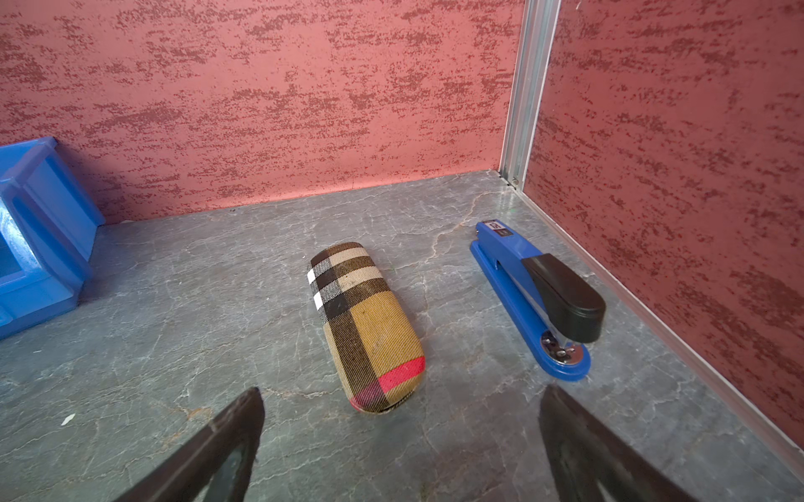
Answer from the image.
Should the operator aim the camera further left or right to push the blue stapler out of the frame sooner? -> left
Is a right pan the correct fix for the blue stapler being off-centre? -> yes
